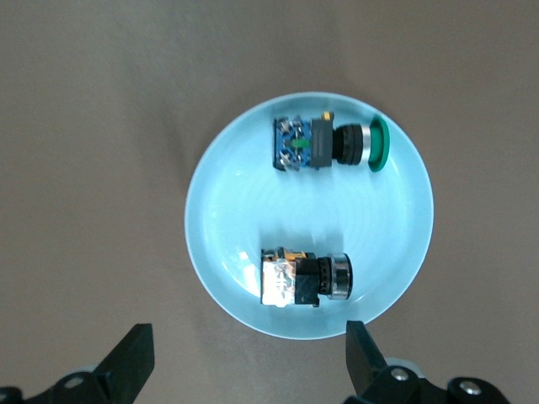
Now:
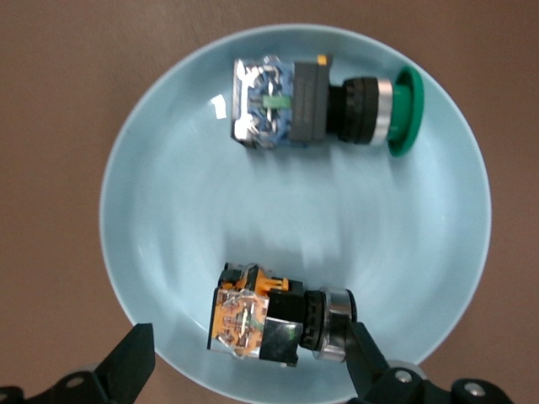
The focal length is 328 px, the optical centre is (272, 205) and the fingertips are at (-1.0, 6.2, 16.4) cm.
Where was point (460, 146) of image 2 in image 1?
[413, 164]
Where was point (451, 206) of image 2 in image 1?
[410, 201]
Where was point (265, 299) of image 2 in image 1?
[293, 263]
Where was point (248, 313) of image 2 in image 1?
[283, 274]
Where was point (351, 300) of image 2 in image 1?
[348, 260]
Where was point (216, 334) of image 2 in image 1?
[265, 289]
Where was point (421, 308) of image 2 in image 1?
[394, 267]
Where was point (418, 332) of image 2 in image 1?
[393, 282]
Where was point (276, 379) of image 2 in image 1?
[302, 320]
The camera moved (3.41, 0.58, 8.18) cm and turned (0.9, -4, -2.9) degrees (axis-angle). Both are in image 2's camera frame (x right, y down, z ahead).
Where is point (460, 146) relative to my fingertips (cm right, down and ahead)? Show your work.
In image 1: (413, 164)
Lens distortion: small
With the camera's turn undone = (413, 164) rotated by (-0.9, 4, 2.9) degrees = (443, 176)
Disparity in y = 176 - 146 = 30 px
Pixels from centre = 176 - 205 = -29 px
Depth = (focal length * move down - pixels from centre * move ahead) / disparity = (328 * 0.58 - (-29) * 8.18) / 30 = (190.24 - (-237.22)) / 30 = 427.46 / 30 = 14.2 cm
Right of the camera = (x - centre x) * depth / focal length = (460 - 272) * 14.2 / 328 = 8.1 cm
Down from the camera = (y - centre y) * depth / focal length = (146 - 205) * 14.2 / 328 = -2.6 cm
From the fingertips = (right, down, depth) - fingertips = (8.1, -2.6, 14.2) - (-1.0, 6.2, 16.4) = (9.1, -8.8, -2.2) cm
Between the fingers? no
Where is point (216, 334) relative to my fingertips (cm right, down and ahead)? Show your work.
In image 1: (265, 289)
Lens distortion: small
With the camera's turn undone = (265, 289) rotated by (-0.9, 4, 2.9) degrees = (284, 295)
Disparity in x = 284 - 216 = 68 px
Pixels from centre = 284 - 272 = 12 px
Depth = (focal length * move right - pixels from centre * move ahead) / disparity = (328 * 3.41 - 12 * 8.18) / 68 = (1118.48 - 98.16) / 68 = 1020.32 / 68 = 15.0 cm
Right of the camera = (x - centre x) * depth / focal length = (216 - 272) * 15.0 / 328 = -2.6 cm
Down from the camera = (y - centre y) * depth / focal length = (334 - 205) * 15.0 / 328 = 5.9 cm
From the fingertips = (right, down, depth) - fingertips = (-2.6, 5.9, 15.0) - (-1.0, 6.2, 16.4) = (-1.6, -0.3, -1.4) cm
Between the fingers? yes
